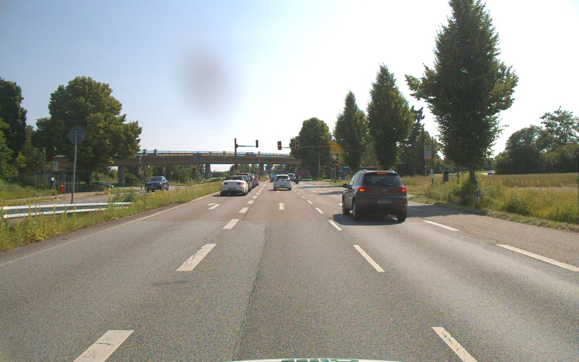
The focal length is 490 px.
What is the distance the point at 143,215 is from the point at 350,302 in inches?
550

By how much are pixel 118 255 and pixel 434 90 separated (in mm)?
22271

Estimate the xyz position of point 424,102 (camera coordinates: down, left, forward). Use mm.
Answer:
(-4145, -7508, 28128)

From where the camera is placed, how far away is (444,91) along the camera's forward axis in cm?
2738

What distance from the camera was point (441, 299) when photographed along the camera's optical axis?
6.10 m

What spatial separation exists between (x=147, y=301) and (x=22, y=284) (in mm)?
2317

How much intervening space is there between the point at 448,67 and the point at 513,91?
3582 millimetres

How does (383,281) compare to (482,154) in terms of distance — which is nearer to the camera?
(383,281)

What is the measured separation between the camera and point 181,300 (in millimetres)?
6028

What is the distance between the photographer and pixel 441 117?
27799 mm

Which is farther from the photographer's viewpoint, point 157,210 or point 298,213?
point 157,210

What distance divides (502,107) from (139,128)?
5250 cm

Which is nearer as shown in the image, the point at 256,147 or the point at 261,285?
the point at 261,285

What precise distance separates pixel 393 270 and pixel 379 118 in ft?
129

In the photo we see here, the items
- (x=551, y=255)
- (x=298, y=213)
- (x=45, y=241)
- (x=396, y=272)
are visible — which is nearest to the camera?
(x=396, y=272)

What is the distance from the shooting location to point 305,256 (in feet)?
30.4

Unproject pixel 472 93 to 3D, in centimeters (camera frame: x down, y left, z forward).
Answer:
(-440, -978, 2672)

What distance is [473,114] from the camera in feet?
85.6

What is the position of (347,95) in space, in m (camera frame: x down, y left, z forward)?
(-10.64, -7.20, 66.16)

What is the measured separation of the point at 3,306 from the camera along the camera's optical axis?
18.7 ft

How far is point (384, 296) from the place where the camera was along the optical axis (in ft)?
20.2

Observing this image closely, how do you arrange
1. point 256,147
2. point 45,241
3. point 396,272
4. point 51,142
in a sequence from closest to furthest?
point 396,272 < point 45,241 < point 51,142 < point 256,147

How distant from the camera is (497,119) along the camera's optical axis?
27.2 metres
